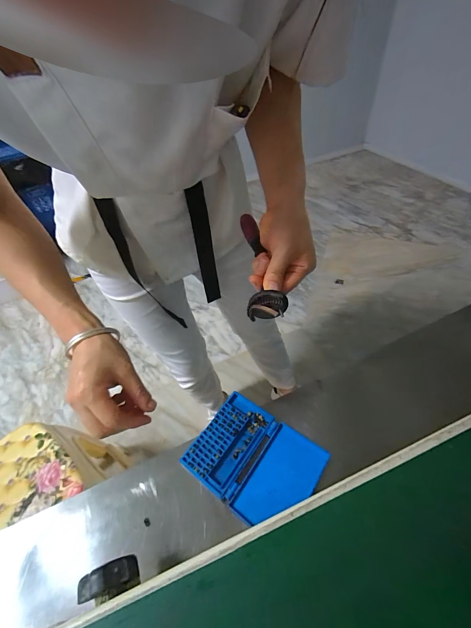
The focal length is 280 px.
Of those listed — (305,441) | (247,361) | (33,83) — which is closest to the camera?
(33,83)

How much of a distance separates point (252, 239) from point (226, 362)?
0.891 meters

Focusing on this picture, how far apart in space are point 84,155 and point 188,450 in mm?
317

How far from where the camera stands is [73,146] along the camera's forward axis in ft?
0.817

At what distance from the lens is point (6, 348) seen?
1395mm

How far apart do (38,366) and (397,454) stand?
1.556m

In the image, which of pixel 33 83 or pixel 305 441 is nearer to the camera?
pixel 33 83

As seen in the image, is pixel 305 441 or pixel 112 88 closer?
pixel 112 88

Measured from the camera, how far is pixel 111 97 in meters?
0.221

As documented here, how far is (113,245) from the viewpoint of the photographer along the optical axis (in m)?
0.474

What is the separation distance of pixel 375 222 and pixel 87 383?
1927 mm

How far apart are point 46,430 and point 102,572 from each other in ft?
1.994

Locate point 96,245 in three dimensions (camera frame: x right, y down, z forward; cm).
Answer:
(-23.0, -11.2, 46.3)

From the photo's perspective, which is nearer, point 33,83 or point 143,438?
point 33,83

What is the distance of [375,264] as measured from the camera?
162.9cm

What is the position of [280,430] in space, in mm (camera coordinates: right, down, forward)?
(52, 134, 324)

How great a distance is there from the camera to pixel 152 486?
30.0 cm

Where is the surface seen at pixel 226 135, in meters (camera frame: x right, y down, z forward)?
(-0.011, -0.203, 0.319)

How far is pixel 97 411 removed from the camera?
291 mm

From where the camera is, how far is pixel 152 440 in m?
1.023

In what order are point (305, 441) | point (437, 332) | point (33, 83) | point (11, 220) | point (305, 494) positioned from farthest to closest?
point (437, 332), point (11, 220), point (305, 441), point (305, 494), point (33, 83)

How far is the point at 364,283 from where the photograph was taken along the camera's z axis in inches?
60.24

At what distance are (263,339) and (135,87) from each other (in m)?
0.632
